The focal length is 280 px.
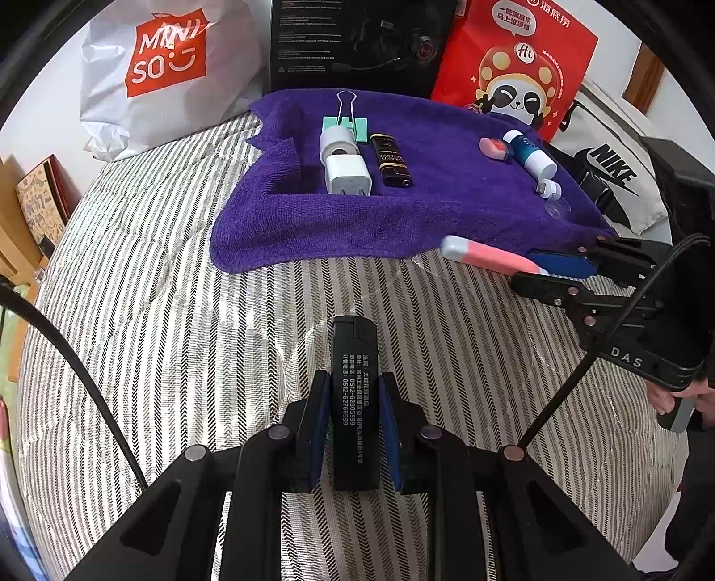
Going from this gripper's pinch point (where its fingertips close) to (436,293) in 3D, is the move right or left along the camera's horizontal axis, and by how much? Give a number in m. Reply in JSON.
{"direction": "right", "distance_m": 0.050}

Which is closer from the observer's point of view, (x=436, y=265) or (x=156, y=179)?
(x=436, y=265)

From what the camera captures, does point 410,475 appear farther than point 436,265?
No

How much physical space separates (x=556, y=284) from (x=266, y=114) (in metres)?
0.28

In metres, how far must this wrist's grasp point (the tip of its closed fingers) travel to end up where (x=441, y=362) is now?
0.05

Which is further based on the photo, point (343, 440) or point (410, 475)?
point (343, 440)

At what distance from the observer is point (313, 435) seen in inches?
3.10

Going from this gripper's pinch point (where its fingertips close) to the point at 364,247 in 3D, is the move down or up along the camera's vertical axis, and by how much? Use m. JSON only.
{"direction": "up", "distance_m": 0.071}

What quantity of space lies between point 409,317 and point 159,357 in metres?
0.14

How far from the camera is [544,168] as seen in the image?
22.6 cm

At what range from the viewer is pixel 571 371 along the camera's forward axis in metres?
0.14

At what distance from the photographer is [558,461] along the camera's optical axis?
0.367 ft

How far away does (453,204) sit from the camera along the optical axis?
0.472 ft

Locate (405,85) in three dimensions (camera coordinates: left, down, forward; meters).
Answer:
(-0.068, -0.286, 0.258)

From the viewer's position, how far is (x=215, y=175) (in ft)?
0.63

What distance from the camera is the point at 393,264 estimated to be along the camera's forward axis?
0.538 feet

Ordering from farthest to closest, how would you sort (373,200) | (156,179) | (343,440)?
(156,179) → (373,200) → (343,440)

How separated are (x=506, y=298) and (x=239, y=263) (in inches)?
6.71

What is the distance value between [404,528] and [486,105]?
438mm

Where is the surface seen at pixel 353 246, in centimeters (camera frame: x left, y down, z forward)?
(0.0, -3.7, 15.5)

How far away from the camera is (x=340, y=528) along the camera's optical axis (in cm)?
9.3

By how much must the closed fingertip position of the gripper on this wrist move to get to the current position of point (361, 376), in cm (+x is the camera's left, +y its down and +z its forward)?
(-0.4, -0.6, -1.4)

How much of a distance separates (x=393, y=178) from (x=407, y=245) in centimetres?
6.8

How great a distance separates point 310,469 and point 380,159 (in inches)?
8.44

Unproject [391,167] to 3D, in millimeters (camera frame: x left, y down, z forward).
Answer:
(-30, -110, 191)

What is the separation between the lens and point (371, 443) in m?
0.11

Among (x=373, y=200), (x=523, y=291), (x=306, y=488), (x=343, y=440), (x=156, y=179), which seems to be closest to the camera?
(x=306, y=488)
